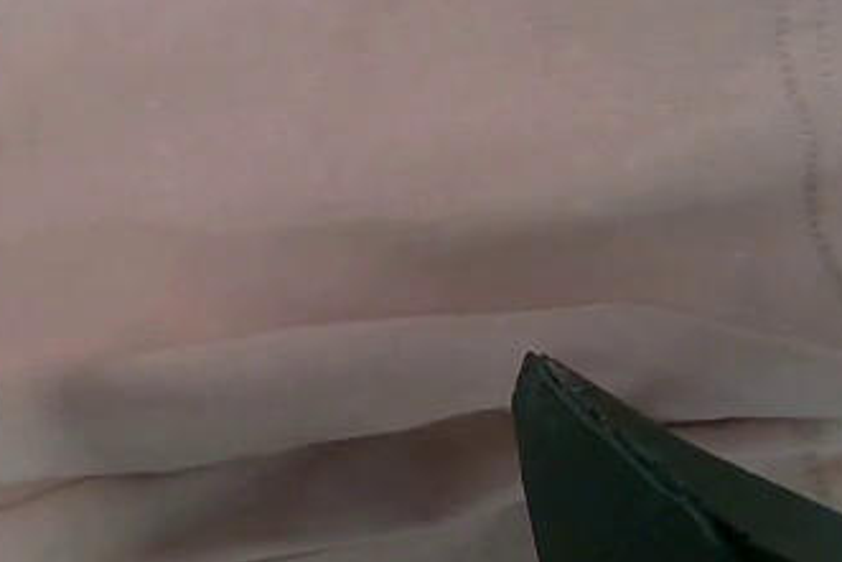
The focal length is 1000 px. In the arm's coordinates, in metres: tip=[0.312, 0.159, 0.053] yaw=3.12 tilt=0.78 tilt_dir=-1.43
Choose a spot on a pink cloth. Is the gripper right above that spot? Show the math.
Pink cloth: at (250, 194)
Where the gripper would land: (288, 336)
Offset right in the picture: about -0.008 m
Offset up in the picture: about 0.026 m
Picture right, in the arm's axes = (cos(yaw), sin(yaw)) = (cos(3.12), sin(3.12)) = (-1.000, 0.022)
Picture up, in the arm's axes = (-sin(yaw), cos(yaw)) = (-0.022, -1.000)
Move = offset right * picture right + offset up * picture up = -0.008 * (-1.000, 0.022) + 0.026 * (-0.022, -1.000) = (0.007, -0.026) m
Target = tip + move = (0.312, 0.159) + (0.007, -0.026) = (0.319, 0.133) m
Distance to move = sqrt(0.007^2 + (-0.026)^2) = 0.027 m
Lined up (within 0.02 m)? 0.027 >= 0.02, so no
